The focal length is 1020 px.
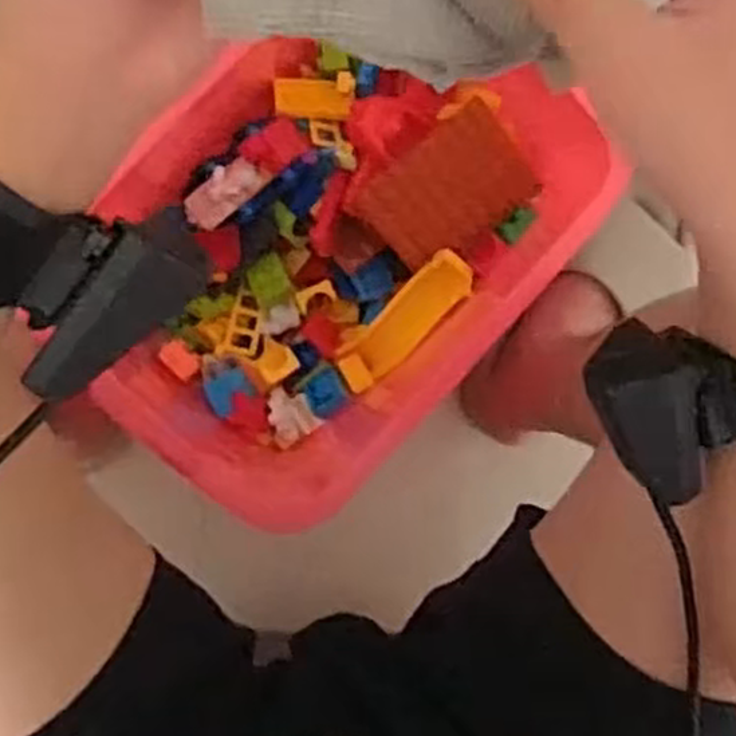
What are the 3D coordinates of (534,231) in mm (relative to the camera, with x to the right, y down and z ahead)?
(133, -110, 803)

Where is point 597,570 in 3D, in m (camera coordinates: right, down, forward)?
(0.116, 0.101, 0.513)

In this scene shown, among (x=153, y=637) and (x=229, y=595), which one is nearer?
(x=153, y=637)

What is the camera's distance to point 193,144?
2.610 ft

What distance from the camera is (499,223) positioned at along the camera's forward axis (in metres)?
0.81

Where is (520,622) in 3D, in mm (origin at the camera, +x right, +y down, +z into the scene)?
(88, 145, 585)

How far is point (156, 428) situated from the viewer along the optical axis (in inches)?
27.29

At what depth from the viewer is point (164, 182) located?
0.80 metres

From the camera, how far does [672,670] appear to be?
1.537 ft

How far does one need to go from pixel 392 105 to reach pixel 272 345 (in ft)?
0.72

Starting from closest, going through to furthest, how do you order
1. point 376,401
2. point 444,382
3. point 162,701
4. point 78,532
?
point 78,532 → point 162,701 → point 444,382 → point 376,401

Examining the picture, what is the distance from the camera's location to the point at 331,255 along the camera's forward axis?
818 mm

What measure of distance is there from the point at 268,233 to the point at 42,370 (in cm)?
49.6

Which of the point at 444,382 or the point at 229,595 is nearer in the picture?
the point at 444,382

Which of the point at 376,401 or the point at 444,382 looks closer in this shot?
the point at 444,382

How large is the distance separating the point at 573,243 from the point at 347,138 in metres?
0.21

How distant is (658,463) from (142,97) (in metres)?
0.21

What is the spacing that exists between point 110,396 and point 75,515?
224 mm

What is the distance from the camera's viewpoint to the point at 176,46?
307mm

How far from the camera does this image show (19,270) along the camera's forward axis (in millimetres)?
322

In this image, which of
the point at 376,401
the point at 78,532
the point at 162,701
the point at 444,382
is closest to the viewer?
the point at 78,532

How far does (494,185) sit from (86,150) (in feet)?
1.74

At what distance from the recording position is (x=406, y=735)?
0.57 m
